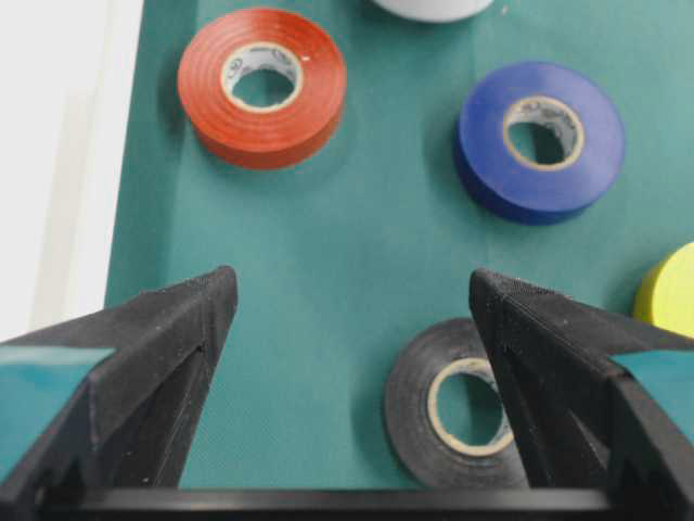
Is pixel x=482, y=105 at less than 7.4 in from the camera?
No

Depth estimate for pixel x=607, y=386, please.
Looks like 8.9 cm.

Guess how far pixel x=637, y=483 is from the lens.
It's about 8.4 cm away.

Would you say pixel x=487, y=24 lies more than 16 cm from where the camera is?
Yes

